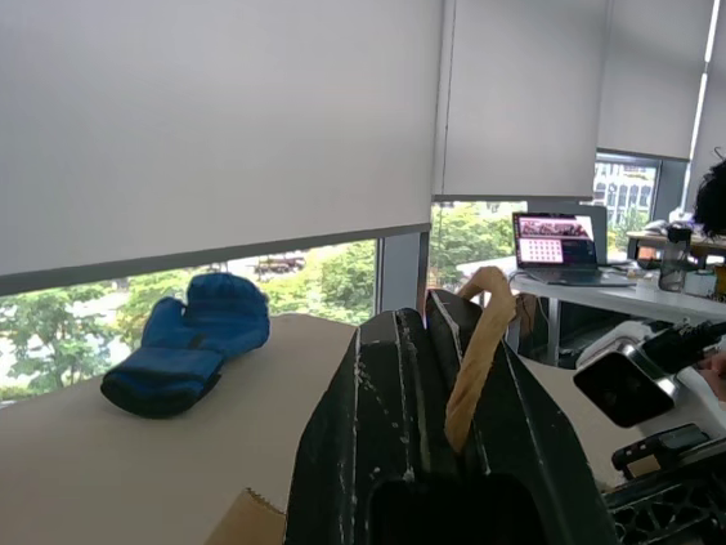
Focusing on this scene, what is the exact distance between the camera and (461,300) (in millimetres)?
84

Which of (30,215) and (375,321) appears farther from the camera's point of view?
(30,215)

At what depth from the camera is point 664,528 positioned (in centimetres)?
21.0

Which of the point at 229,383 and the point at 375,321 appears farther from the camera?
the point at 229,383

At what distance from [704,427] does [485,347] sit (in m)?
0.235

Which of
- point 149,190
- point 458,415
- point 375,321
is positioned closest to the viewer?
point 458,415

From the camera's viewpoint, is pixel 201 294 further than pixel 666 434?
Yes

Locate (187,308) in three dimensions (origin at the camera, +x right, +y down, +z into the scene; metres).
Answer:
(-0.256, 0.052, 0.750)

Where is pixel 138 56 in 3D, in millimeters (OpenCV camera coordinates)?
(-337, -326, 777)

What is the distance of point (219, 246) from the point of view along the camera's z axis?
954 millimetres

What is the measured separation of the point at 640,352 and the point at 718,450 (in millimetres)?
53

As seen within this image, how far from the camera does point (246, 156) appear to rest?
38.35 inches

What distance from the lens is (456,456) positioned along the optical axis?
0.059 m

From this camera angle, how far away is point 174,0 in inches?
31.79

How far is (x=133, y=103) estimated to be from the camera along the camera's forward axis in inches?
30.82

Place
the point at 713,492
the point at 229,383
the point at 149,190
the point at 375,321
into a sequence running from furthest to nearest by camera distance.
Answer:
the point at 149,190, the point at 229,383, the point at 713,492, the point at 375,321

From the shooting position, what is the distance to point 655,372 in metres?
0.245

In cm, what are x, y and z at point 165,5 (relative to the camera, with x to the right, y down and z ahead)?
(-30.4, -41.2, 79.7)

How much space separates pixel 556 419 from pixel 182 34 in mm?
919

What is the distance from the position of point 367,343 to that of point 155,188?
2.766 feet

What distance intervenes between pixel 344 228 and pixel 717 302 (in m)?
1.018

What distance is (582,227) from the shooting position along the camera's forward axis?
1.687 metres

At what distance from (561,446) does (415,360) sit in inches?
0.87
